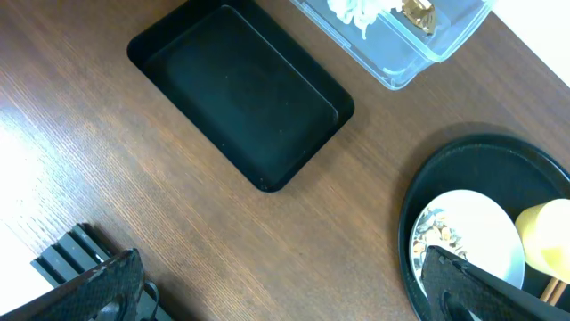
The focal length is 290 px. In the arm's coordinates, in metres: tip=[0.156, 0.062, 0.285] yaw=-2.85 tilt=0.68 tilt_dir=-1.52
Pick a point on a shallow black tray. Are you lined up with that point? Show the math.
Shallow black tray: pixel (240, 98)
Where the gripper would land, going straight down: (241, 231)
Offset right in the picture ≈ -0.008 m
Offset up in the picture ≈ 0.186 m
Picture right, in the arm's axes = (cos(yaw), sin(yaw)) = (cos(-2.85), sin(-2.85)) = (-0.958, -0.287)
Picture up, in the arm's axes = (-sin(yaw), cos(yaw)) = (0.287, -0.958)
Move = offset right × picture right + offset up × picture up = -0.008 × (-0.958, -0.287) + 0.186 × (0.287, -0.958) = (0.061, -0.176) m
Goal = tip + move = (0.156, 0.062) + (0.061, -0.176) = (0.217, -0.114) m
Length of the move = √(0.061² + (-0.176)²) = 0.186 m
Lined up (within 0.02 m)? 0.186 ≥ 0.02, so no
